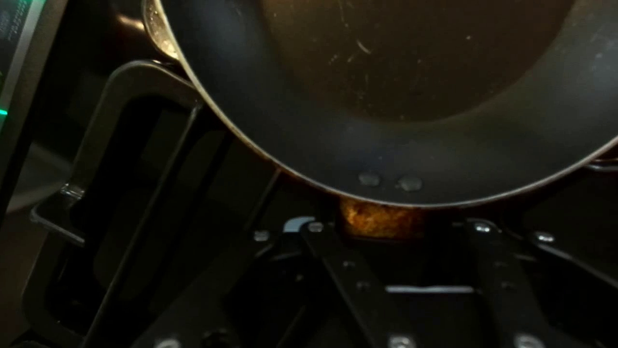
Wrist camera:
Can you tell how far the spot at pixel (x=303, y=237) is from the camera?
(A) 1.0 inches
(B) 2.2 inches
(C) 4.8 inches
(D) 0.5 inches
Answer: (C)
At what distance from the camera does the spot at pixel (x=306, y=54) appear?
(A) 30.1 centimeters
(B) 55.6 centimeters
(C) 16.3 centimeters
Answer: (C)
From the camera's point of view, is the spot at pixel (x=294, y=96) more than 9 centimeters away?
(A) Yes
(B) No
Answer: (A)
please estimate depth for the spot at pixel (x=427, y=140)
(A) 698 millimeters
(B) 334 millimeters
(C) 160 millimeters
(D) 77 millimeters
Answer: (C)
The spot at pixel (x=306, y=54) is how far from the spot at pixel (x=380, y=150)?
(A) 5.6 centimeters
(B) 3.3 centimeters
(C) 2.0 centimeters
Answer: (A)
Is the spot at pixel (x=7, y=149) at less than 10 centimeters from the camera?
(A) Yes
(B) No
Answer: (B)
